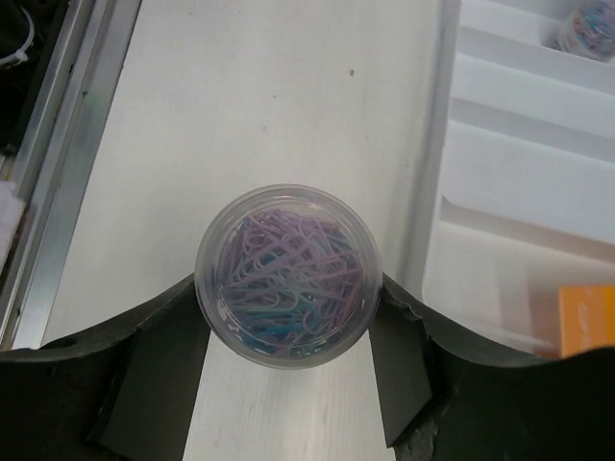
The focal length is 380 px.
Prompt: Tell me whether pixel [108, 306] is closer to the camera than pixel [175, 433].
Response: No.

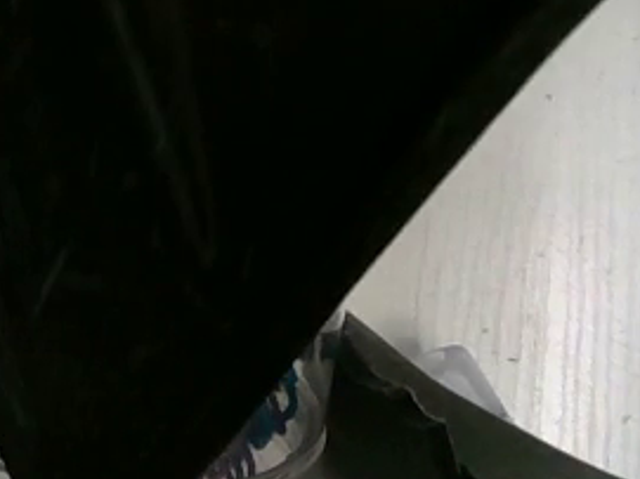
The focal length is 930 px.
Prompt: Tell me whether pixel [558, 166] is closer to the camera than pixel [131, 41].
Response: No.

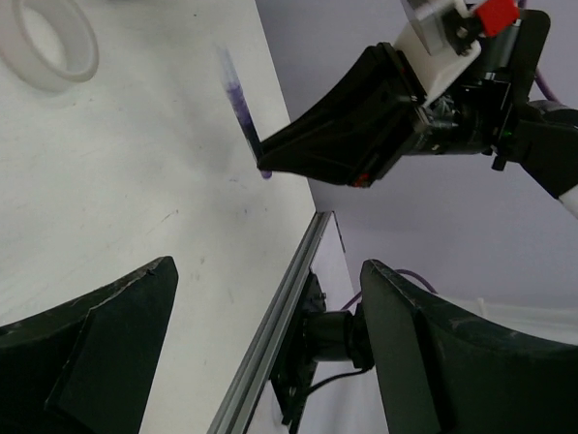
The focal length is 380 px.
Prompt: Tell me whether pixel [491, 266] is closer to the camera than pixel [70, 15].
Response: No.

